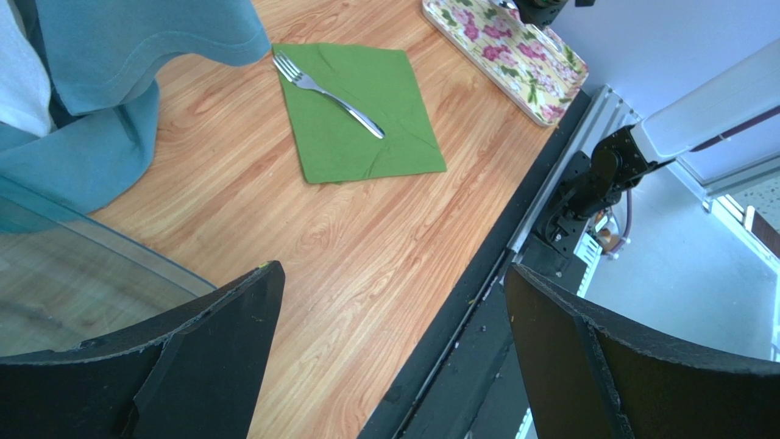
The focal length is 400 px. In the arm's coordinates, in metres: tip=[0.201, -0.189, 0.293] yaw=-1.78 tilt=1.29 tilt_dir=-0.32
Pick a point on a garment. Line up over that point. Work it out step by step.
Garment: pixel (25, 86)
Going straight down, the gripper lands at: (294, 345)
Error right in the picture ≈ -0.239 m
Error up in the picture ≈ 0.177 m
Picture right, in the arm's axes = (cos(yaw), sin(yaw)) = (cos(-1.78), sin(-1.78)) = (-0.208, -0.978)
Picture up, in the arm's axes = (-sin(yaw), cos(yaw)) = (0.978, -0.208)
Move = error right * picture right + error up * picture up = -0.239 * (-0.208, -0.978) + 0.177 * (0.978, -0.208) = (0.223, 0.197) m
Target = tip + move = (0.201, -0.189) + (0.223, 0.197) = (0.424, 0.008) m
Distance to move = sqrt(0.223^2 + 0.197^2) = 0.298 m
Lined up to begin with (within 0.02 m)? 0.298 >= 0.02, so no
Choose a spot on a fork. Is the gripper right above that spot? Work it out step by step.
Fork: pixel (294, 74)
Going straight down, the gripper lands at: (294, 345)
Error right in the picture ≈ -0.037 m
Error up in the picture ≈ 0.327 m
Picture right, in the arm's axes = (cos(yaw), sin(yaw)) = (cos(-1.78), sin(-1.78)) = (-0.208, -0.978)
Picture up, in the arm's axes = (-sin(yaw), cos(yaw)) = (0.978, -0.208)
Move = error right * picture right + error up * picture up = -0.037 * (-0.208, -0.978) + 0.327 * (0.978, -0.208) = (0.328, -0.032) m
Target = tip + move = (0.201, -0.189) + (0.328, -0.032) = (0.529, -0.221) m
Distance to move = sqrt(0.328^2 + (-0.032)^2) = 0.330 m
Lined up (within 0.02 m)? 0.330 >= 0.02, so no
